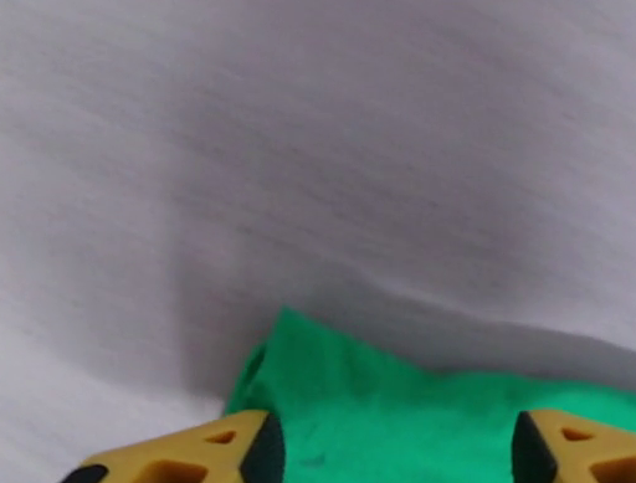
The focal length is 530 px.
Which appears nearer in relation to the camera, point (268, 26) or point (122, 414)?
point (268, 26)

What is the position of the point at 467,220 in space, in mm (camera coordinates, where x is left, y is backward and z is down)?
(-29, -97, -4)

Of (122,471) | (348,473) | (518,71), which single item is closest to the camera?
(122,471)

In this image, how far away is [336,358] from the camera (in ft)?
0.336

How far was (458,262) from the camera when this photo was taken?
3.92 inches

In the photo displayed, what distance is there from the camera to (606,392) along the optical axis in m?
0.110

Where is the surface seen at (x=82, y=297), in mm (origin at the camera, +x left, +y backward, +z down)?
(49, -99, 12)

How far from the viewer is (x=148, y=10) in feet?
0.276

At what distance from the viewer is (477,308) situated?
0.103m

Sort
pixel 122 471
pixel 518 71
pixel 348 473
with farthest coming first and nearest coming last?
pixel 348 473 > pixel 518 71 > pixel 122 471

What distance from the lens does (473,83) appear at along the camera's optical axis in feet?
0.295

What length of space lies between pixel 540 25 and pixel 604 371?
0.269 feet

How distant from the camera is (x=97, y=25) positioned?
0.084 meters

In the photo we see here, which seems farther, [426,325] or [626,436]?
[426,325]

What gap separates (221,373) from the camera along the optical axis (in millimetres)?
104

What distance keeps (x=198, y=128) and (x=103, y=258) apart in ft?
0.106

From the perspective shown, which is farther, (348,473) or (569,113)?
(348,473)

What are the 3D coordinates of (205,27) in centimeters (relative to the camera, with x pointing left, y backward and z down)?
(2.1, -8.6, -3.7)

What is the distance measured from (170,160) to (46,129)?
0.027 meters

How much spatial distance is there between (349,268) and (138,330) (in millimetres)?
45

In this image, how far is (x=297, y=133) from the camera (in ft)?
0.300
